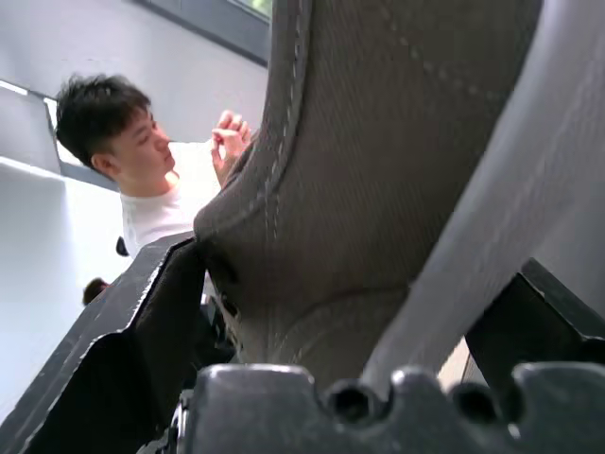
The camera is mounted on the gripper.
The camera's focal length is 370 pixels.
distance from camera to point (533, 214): 6.2 centimeters
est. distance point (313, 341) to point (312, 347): 0.2 centimeters
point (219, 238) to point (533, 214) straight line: 6.1 centimeters
